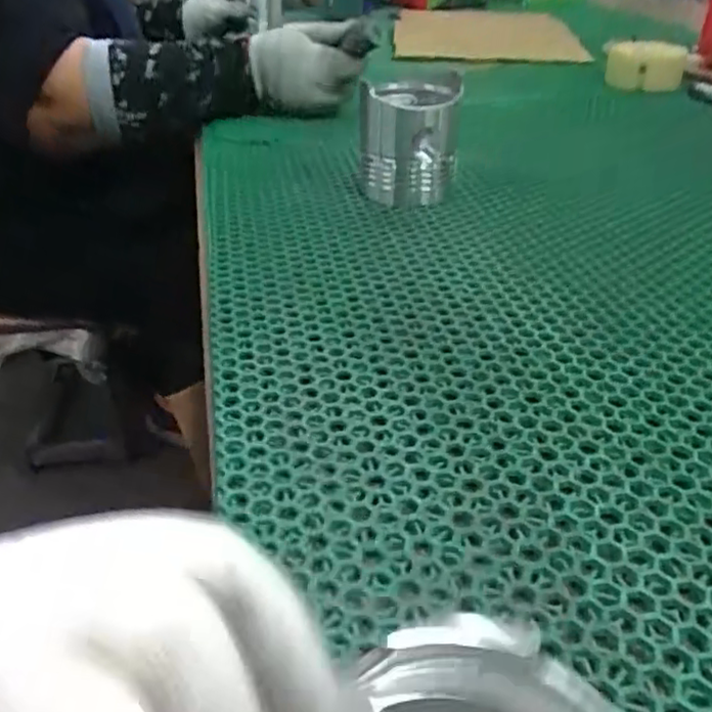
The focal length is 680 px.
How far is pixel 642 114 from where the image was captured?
872mm

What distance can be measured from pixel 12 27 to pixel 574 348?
2.215 ft

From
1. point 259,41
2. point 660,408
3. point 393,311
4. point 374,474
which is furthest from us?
point 259,41

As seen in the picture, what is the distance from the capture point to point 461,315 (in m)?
0.427

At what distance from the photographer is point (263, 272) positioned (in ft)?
1.560

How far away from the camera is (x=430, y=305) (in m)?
0.440

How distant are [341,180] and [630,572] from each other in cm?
43.5

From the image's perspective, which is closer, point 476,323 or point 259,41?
point 476,323

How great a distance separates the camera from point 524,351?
39.5 centimetres

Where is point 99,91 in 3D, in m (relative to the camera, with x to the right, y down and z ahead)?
(-0.260, -0.268, 0.685)

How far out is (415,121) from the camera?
0.561 meters

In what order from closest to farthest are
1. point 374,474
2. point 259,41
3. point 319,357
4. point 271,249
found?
point 374,474, point 319,357, point 271,249, point 259,41

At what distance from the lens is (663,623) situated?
248 mm

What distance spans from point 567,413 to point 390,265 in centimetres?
19.0

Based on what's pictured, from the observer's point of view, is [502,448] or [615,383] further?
[615,383]

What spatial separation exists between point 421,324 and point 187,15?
0.956 meters

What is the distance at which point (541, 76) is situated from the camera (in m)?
1.014

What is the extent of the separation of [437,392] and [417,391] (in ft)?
0.035

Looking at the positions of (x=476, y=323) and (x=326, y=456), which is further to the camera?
(x=476, y=323)

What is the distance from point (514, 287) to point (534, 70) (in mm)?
710

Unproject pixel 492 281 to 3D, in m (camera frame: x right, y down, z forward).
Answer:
(0.094, -0.051, 0.467)

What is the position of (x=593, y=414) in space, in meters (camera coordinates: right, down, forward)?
(0.122, 0.030, 0.347)

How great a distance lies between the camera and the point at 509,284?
462 mm
